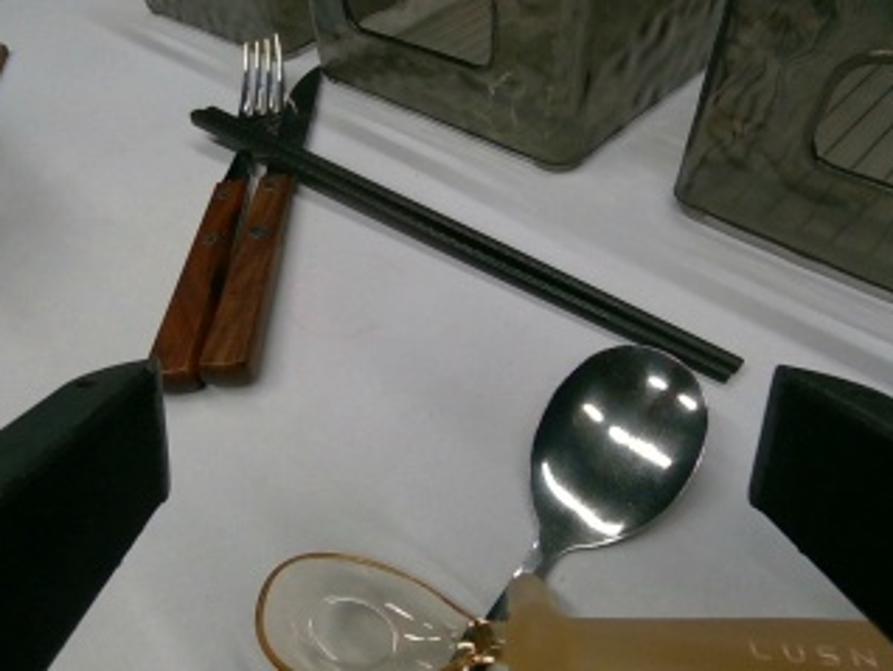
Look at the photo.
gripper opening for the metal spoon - 0.035 m.
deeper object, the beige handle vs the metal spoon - The metal spoon.
